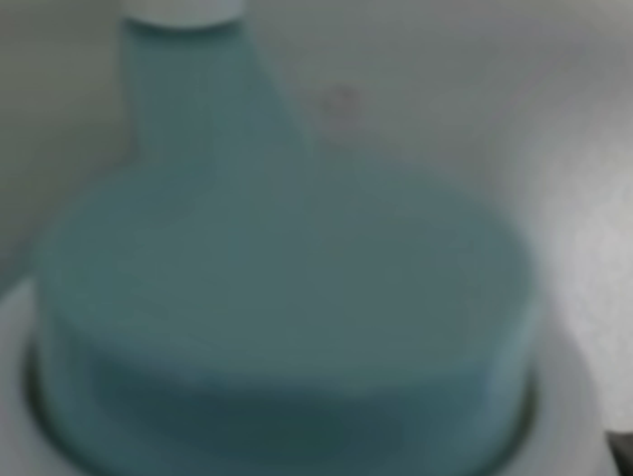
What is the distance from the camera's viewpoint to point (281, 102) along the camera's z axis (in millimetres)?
114

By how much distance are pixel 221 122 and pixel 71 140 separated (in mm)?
16

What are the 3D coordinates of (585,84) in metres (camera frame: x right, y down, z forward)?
(0.027, -0.016, 0.114)

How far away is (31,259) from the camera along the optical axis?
0.398 ft

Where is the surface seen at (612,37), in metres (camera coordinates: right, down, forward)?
(0.029, -0.020, 0.112)

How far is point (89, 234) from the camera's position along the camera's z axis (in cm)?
12.0

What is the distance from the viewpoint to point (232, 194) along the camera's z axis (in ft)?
0.39

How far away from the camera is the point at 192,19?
0.11m

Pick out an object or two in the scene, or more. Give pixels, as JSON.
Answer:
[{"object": "pencil sharpener", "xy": [273, 402]}]

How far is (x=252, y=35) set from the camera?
110mm

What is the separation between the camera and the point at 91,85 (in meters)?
0.11

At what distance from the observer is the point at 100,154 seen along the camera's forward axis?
0.12m

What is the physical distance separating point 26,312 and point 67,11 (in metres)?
0.04
